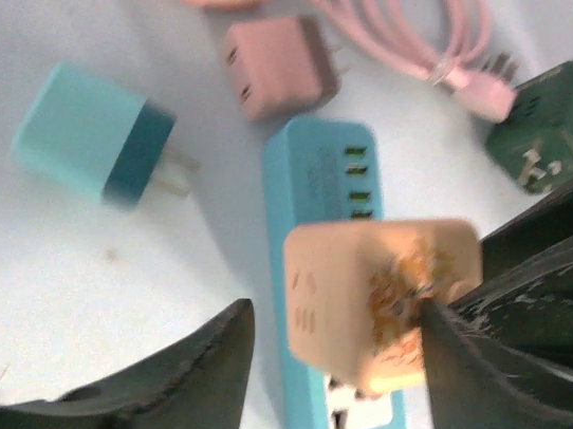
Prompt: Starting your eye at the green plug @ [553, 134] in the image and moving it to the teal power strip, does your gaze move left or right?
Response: left

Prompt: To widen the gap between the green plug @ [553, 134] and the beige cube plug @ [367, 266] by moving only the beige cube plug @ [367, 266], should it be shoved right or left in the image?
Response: left

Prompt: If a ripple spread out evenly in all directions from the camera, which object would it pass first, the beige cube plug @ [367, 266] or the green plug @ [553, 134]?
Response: the beige cube plug

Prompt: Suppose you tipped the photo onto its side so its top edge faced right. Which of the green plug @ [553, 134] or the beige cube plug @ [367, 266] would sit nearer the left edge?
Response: the beige cube plug

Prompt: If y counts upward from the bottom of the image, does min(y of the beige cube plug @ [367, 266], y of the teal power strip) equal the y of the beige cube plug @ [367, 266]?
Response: yes

